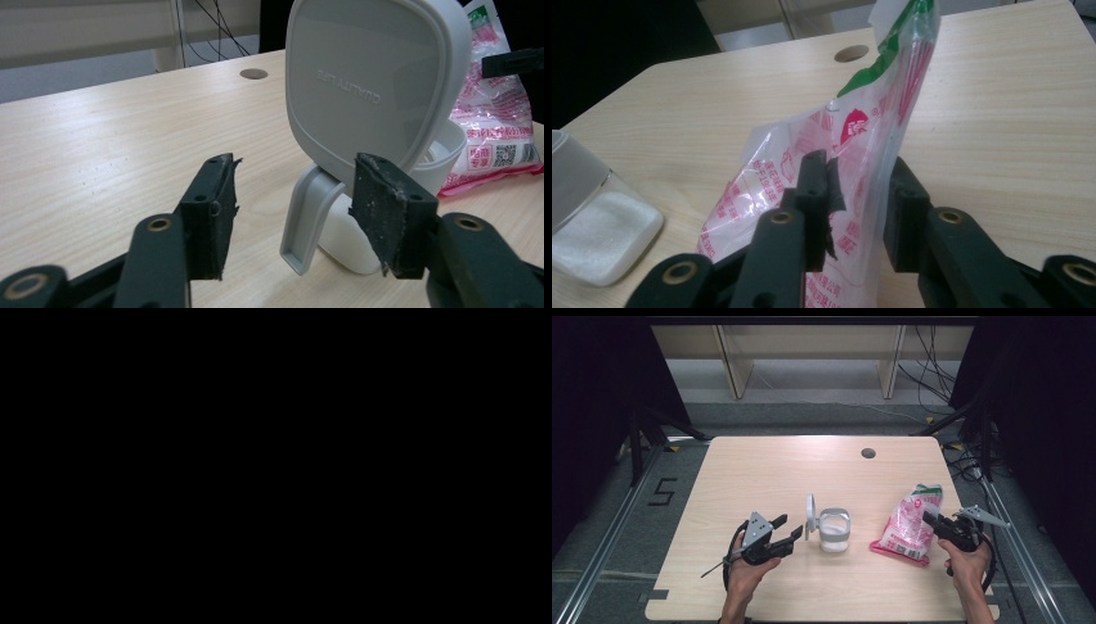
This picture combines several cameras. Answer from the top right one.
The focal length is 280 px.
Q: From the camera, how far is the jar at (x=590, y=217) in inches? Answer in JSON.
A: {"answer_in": 7.8}
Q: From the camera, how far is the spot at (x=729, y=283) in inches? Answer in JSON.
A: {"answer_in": 2.5}
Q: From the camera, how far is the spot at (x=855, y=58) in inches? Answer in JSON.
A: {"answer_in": 15.2}
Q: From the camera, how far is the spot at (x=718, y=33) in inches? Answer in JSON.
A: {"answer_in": 79.4}
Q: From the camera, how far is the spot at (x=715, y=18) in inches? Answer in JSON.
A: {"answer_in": 75.7}
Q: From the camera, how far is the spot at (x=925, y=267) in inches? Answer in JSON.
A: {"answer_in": 2.8}
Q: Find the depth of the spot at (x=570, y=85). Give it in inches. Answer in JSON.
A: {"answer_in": 35.3}
